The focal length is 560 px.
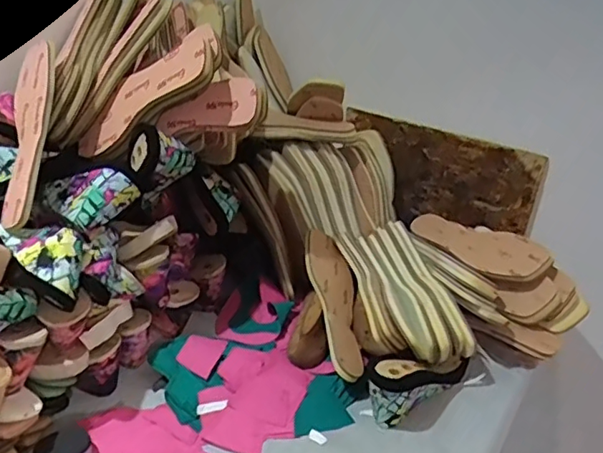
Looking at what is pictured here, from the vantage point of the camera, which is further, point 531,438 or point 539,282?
point 531,438

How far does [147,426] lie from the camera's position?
28.25 inches

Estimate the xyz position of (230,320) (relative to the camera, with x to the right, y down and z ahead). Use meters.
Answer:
(-0.112, 0.150, 0.894)

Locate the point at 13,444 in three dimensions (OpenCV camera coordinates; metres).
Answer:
(-0.339, 0.257, 0.662)

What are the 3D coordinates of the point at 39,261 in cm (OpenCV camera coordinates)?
(-28.6, 3.8, 61.4)

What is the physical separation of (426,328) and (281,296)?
0.273 m

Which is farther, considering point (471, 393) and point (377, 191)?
point (377, 191)

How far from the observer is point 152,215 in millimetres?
805

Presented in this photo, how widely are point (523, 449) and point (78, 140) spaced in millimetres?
980

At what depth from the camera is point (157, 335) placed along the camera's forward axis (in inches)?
34.05

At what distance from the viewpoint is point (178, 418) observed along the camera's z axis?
72.5cm

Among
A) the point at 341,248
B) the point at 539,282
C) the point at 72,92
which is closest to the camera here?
the point at 72,92

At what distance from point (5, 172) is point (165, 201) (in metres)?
0.212

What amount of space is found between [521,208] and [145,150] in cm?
57.8

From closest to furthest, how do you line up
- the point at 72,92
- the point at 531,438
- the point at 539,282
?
the point at 72,92
the point at 539,282
the point at 531,438

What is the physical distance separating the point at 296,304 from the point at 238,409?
0.217m

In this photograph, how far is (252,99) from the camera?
0.665m

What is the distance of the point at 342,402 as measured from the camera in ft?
2.498

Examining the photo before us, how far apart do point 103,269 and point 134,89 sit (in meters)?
0.225

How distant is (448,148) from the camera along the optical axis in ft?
2.994

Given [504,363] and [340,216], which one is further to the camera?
[340,216]

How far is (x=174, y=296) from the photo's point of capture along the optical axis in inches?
32.10

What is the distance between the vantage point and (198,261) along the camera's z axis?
91.4cm
